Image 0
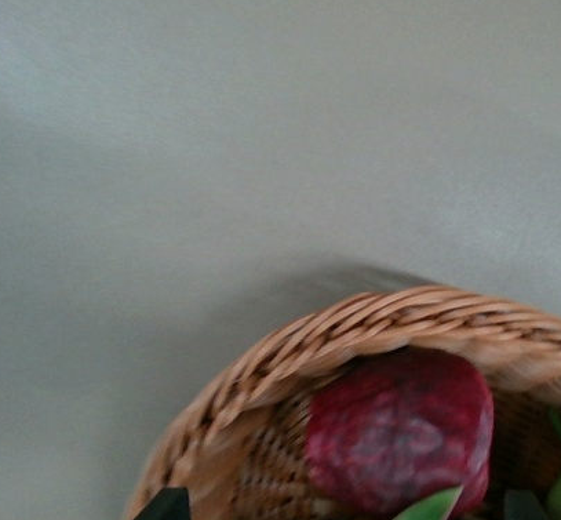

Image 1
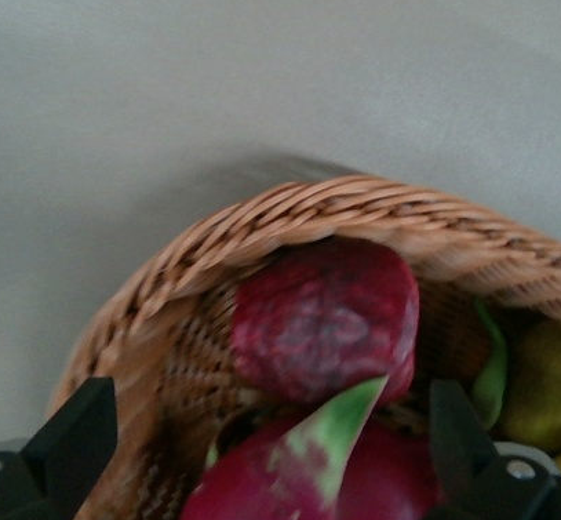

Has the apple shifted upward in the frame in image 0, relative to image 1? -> no
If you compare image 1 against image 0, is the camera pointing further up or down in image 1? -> down
